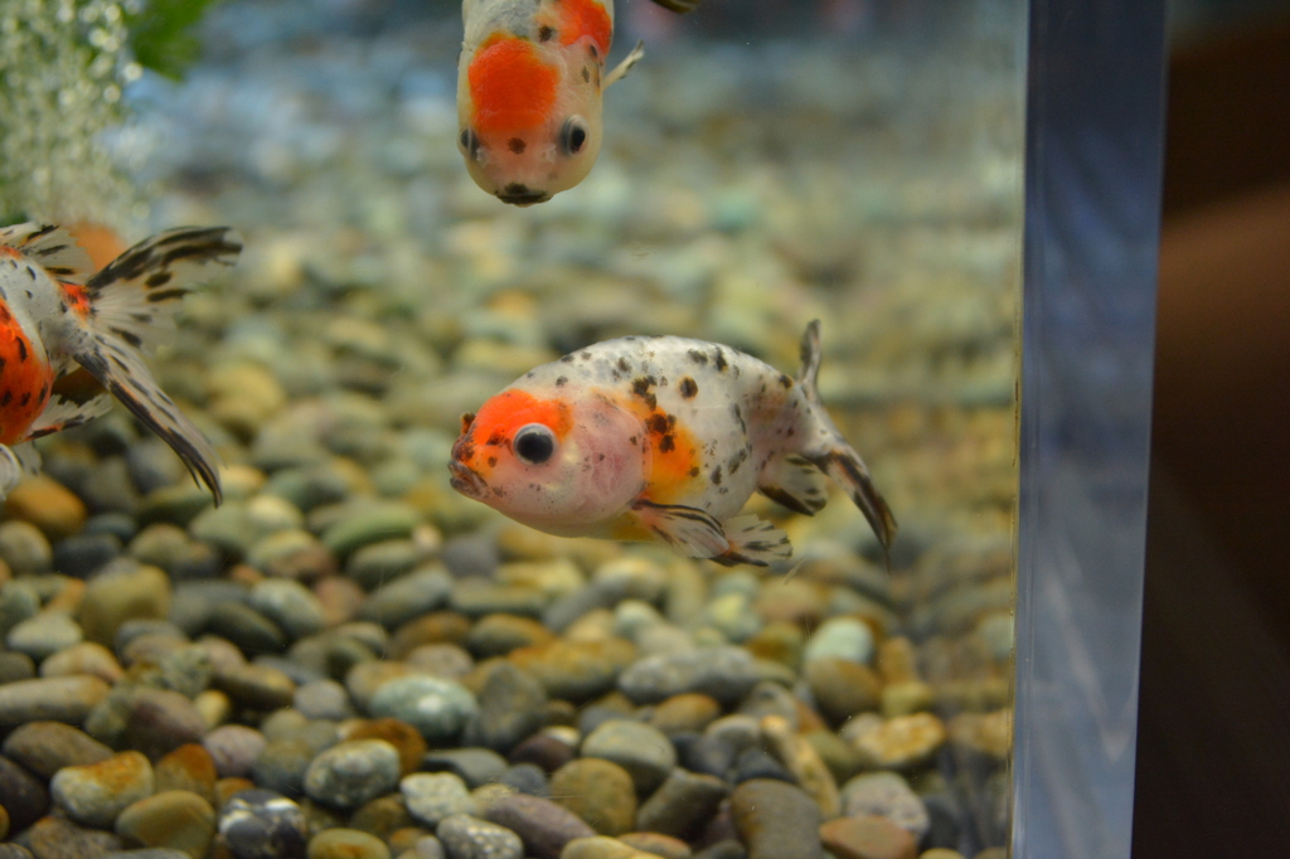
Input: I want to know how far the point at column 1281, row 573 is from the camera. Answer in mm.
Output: 162 millimetres.
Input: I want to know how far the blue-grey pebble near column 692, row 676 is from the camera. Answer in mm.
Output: 261 millimetres.
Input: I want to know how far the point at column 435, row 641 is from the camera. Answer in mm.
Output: 273 millimetres.
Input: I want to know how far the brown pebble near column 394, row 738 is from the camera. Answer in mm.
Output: 231 millimetres.
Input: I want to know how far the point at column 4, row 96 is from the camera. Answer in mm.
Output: 336 millimetres.
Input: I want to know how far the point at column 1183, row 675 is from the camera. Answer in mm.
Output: 165 millimetres.
